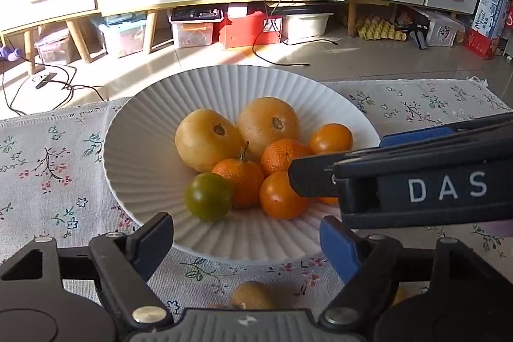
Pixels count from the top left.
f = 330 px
<question>how wide would u say the green fruit at (209,197) is
[cm]</question>
<answer>2.8 cm</answer>
<question>Farther one, the brown fruit at (251,295) or the floral tablecloth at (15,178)?</question>
<answer>the floral tablecloth</answer>
<question>The white ribbed plate or the stemmed mandarin: which one is farther away from the camera?</question>
<answer>the white ribbed plate</answer>
